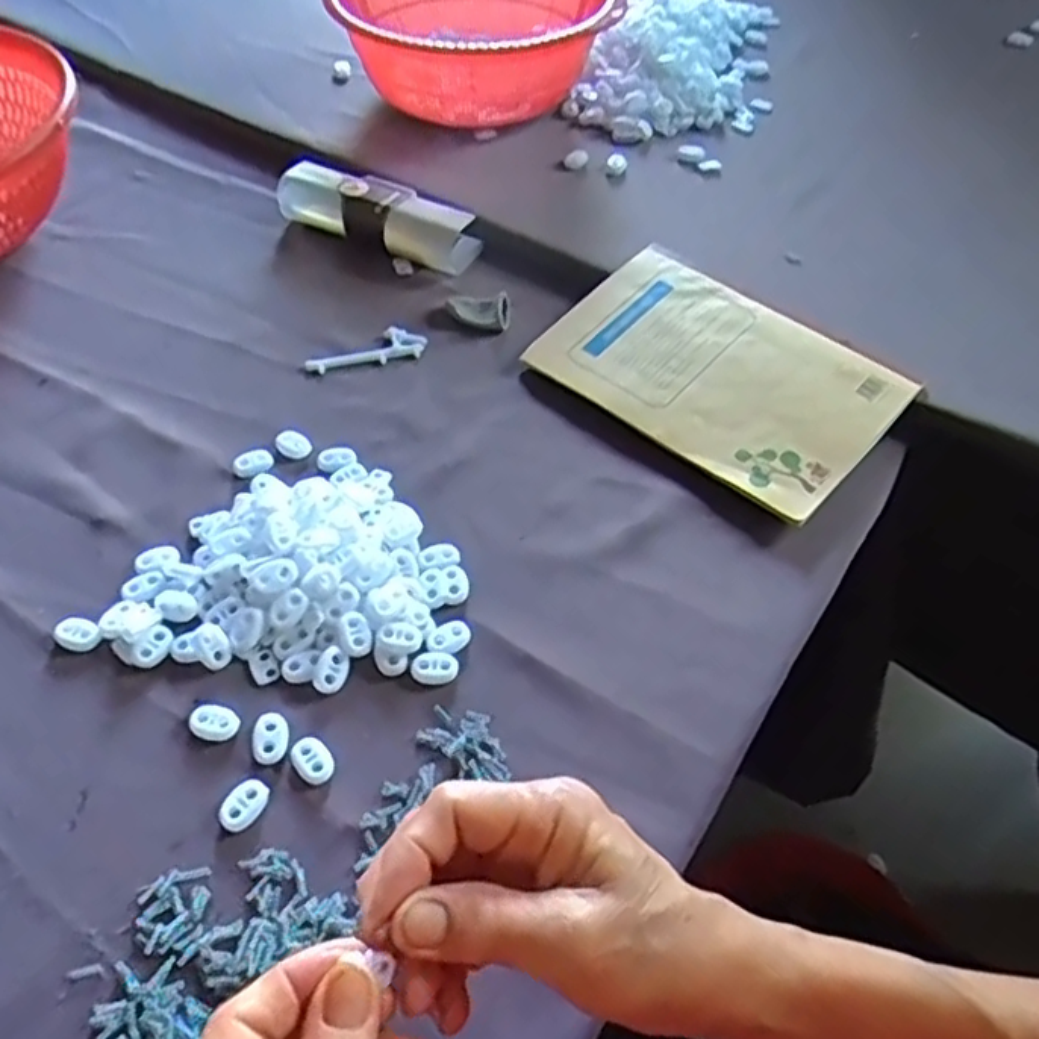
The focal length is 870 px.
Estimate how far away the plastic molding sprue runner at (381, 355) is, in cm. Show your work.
Opposite edges: (302, 365), (427, 341)
True size ~ 8.3 cm
Size in pixels = sqrt((427 - 302)**2 + (365 - 341)**2) = 127 px
Distance from the camera = focal length * true size / size in pixels = 870 * 8.3 / 127 = 56.9 cm
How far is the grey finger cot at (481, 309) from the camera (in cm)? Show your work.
Opposite edges: (444, 307), (509, 301)
True size ~ 4.5 cm
Size in pixels = sqrt((509 - 444)**2 + (307 - 301)**2) = 65 px
Distance from the camera = focal length * true size / size in pixels = 870 * 4.5 / 65 = 60.2 cm
